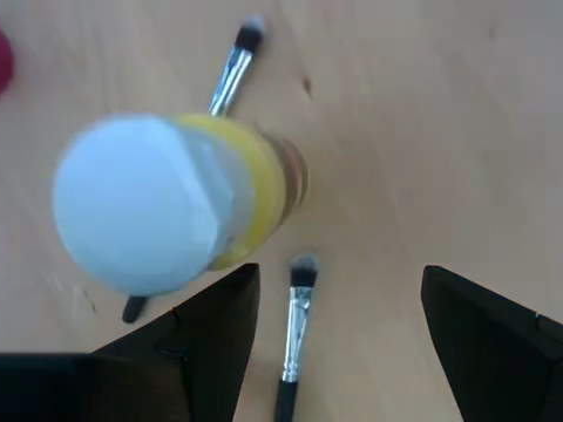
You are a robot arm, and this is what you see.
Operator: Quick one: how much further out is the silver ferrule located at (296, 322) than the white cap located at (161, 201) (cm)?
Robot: 10.1
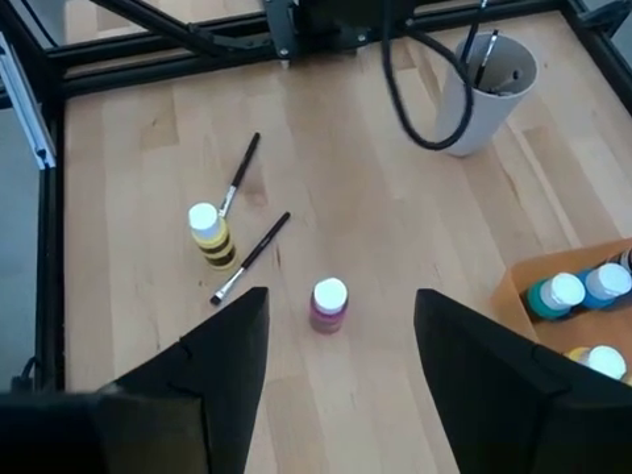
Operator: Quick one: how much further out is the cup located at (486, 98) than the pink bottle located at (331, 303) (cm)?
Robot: 6.0
